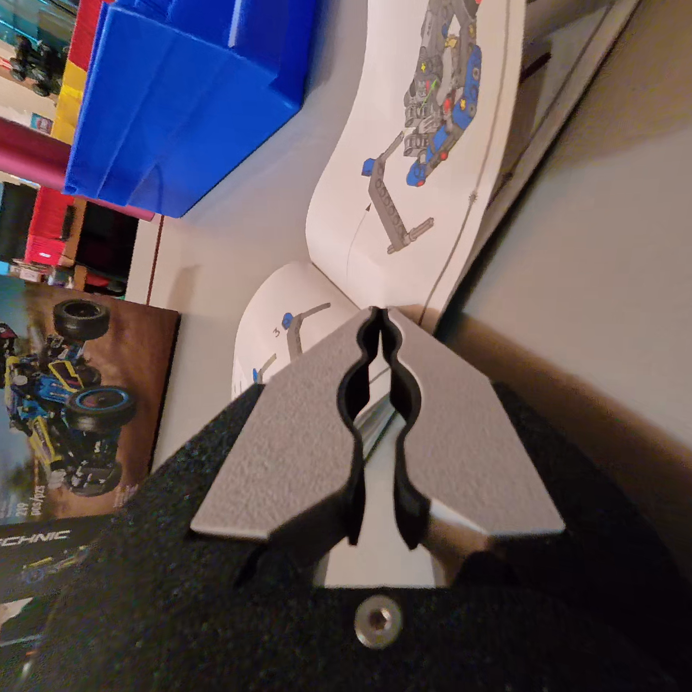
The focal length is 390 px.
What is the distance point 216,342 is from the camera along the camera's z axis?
31.0 centimetres

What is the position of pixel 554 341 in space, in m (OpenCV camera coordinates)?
(0.059, -0.001, 0.104)

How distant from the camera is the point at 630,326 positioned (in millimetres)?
90

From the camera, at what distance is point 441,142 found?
133mm

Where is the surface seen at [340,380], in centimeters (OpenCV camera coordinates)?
(-0.1, 0.9, 9.8)

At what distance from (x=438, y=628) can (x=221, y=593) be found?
1.22 inches

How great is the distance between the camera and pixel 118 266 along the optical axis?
178.1cm

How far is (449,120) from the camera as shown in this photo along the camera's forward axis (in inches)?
5.08

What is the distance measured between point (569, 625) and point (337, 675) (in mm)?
30

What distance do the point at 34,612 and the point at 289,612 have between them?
3.087ft

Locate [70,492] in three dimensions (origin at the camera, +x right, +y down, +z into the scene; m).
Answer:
(-0.229, 0.124, 0.351)

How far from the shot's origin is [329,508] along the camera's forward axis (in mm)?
69

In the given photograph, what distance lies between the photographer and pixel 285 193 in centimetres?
25.9

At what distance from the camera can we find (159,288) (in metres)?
0.49

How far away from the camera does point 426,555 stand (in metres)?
0.13
